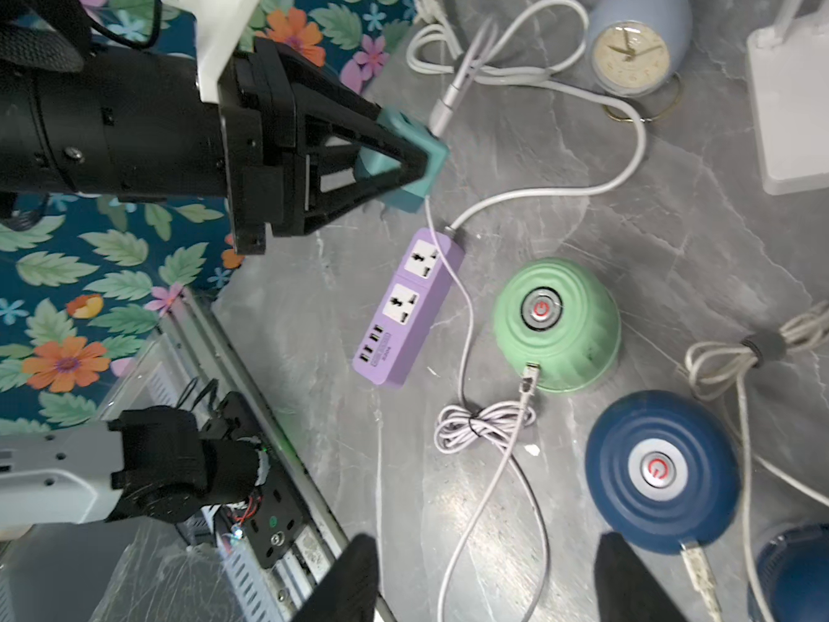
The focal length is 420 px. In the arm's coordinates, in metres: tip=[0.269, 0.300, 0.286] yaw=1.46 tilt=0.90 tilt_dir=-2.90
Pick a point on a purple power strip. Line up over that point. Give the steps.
Purple power strip: pixel (394, 337)
Going straight down, the gripper lands at: (613, 511)
Offset right in the image ≈ -0.195 m
Offset up in the image ≈ 0.148 m
Image right, in the arm's axes = (cos(yaw), sin(yaw)) = (cos(1.46), sin(1.46)) = (0.111, 0.994)
Image up, in the arm's axes = (-sin(yaw), cos(yaw)) = (-0.994, 0.111)
Move = offset right * image right + offset up * image up = -0.195 * (0.111, 0.994) + 0.148 * (-0.994, 0.111) = (-0.169, -0.177) m
New position = tip + move = (0.269, 0.300) + (-0.169, -0.177) = (0.100, 0.123) m
Length of the move = sqrt((-0.169)^2 + (-0.177)^2) = 0.245 m
Lined up before moving (within 0.02 m)? 0.245 >= 0.02, so no
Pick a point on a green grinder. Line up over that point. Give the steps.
Green grinder: pixel (555, 319)
Going straight down, the gripper lands at: (613, 511)
Offset right in the image ≈ -0.011 m
Offset up in the image ≈ 0.111 m
Image right, in the arm's axes = (cos(yaw), sin(yaw)) = (cos(1.46), sin(1.46)) = (0.111, 0.994)
Image up, in the arm's axes = (-sin(yaw), cos(yaw)) = (-0.994, 0.111)
Move = offset right * image right + offset up * image up = -0.011 * (0.111, 0.994) + 0.111 * (-0.994, 0.111) = (-0.112, 0.001) m
New position = tip + move = (0.269, 0.300) + (-0.112, 0.001) = (0.157, 0.301) m
Length of the move = sqrt((-0.112)^2 + 0.001^2) = 0.112 m
Lined up before moving (within 0.02 m)? 0.112 >= 0.02, so no
